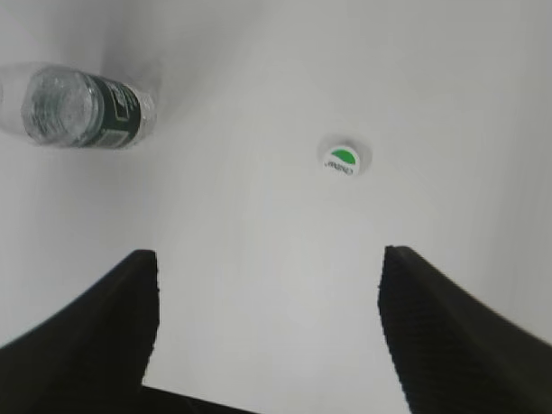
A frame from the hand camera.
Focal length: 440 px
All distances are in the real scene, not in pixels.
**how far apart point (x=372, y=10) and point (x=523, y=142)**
about 146 millimeters

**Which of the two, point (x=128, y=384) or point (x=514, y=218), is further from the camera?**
point (x=514, y=218)

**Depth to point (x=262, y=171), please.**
about 372 millimeters

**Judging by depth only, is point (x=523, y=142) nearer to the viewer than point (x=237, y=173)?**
yep

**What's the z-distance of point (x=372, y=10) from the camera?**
about 332 millimeters

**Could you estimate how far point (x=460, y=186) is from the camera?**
about 331 millimeters

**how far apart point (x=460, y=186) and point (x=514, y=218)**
about 43 millimeters

